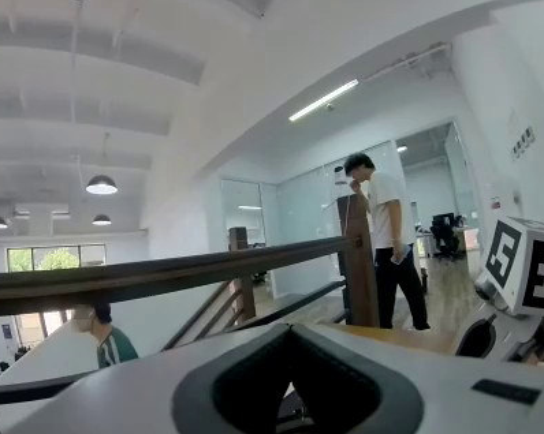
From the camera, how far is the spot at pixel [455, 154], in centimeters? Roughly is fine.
246

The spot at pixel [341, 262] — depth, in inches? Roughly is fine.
41

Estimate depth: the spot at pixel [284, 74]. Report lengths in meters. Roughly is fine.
1.57

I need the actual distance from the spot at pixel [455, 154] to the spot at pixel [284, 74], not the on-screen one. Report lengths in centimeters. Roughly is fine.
288

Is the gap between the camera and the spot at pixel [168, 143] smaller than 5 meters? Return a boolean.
true

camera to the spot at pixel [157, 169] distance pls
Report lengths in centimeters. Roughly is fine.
415

